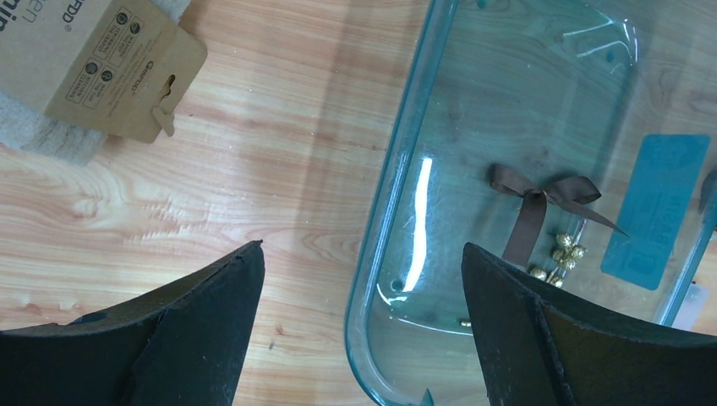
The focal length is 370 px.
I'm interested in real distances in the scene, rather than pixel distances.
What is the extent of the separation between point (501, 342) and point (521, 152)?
0.244m

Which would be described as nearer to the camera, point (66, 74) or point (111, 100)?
point (66, 74)

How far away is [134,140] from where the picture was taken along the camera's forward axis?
0.252 meters

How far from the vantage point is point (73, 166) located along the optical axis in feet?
0.811

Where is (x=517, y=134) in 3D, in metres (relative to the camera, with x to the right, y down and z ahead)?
(0.129, -0.062, 0.310)

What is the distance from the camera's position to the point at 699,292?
37.5cm

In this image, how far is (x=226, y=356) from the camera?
0.107m

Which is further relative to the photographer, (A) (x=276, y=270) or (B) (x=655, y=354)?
(A) (x=276, y=270)

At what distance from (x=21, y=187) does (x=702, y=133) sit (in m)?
0.569

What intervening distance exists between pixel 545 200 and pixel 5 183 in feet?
1.280

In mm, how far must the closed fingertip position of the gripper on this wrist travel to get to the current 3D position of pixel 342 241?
150

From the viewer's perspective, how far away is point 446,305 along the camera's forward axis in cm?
32.9

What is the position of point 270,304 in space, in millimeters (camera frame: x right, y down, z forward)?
(-77, 79, 295)

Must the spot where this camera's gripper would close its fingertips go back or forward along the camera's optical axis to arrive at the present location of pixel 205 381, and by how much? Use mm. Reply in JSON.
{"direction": "back", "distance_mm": 56}

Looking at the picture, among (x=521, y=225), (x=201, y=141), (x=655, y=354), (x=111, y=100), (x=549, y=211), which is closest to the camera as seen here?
(x=655, y=354)

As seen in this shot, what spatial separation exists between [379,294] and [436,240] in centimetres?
6.8

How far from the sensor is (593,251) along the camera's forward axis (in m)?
0.350

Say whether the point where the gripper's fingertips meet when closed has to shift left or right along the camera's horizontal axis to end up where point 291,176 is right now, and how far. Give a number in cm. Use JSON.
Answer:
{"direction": "left", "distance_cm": 5.5}

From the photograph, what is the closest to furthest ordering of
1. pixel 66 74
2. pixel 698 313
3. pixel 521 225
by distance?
pixel 66 74
pixel 521 225
pixel 698 313

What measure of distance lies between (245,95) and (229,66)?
2.2cm

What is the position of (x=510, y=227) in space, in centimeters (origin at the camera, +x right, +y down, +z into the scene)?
(13.0, 1.9, 32.6)

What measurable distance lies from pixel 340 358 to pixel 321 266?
0.286ft

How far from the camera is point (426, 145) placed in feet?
0.970

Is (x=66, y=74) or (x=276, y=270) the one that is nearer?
(x=66, y=74)

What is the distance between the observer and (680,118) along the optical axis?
1.118 ft

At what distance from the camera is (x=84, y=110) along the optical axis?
0.187 m

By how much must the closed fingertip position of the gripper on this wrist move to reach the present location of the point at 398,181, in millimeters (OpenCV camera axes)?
(21, -32, 60)
